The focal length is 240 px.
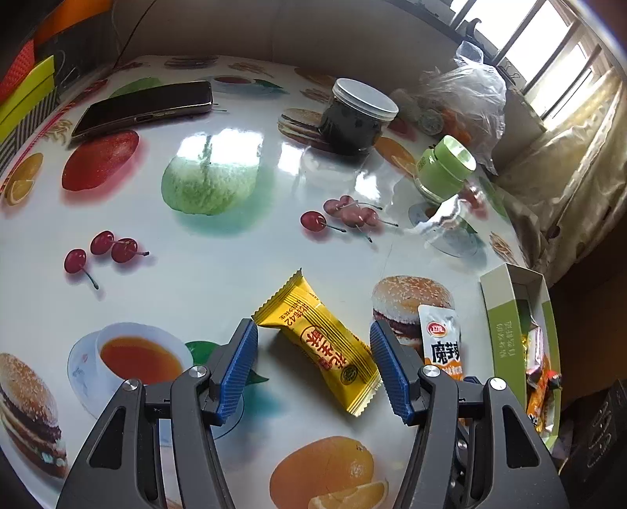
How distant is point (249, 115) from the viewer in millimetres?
208

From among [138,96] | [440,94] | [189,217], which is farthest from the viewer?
[440,94]

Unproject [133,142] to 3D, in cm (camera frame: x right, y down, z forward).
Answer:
(-15.8, -10.7, 15.0)

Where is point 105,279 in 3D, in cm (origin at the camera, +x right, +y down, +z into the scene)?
(-12.3, 1.0, 10.5)

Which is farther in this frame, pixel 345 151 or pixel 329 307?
pixel 345 151

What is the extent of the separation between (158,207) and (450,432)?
18.7 cm

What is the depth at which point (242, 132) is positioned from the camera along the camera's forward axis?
19.3cm

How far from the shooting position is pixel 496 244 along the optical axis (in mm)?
261

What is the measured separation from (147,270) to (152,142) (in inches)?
4.84

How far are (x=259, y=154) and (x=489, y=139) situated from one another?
381 mm

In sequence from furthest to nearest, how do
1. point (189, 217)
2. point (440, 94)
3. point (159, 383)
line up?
point (440, 94), point (189, 217), point (159, 383)

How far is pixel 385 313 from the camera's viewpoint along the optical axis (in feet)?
0.51

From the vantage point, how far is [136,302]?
108mm

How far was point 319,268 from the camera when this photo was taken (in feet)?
0.51

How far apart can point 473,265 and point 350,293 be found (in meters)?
0.16

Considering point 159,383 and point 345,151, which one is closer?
point 159,383

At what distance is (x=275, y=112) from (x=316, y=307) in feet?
0.71

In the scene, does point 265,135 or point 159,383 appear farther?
point 265,135

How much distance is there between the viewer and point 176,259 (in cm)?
12.7

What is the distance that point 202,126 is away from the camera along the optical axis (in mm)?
182

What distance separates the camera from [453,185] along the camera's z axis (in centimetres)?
21.7

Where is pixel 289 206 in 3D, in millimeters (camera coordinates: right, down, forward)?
(-16, -40, 169)

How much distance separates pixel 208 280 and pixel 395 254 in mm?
137
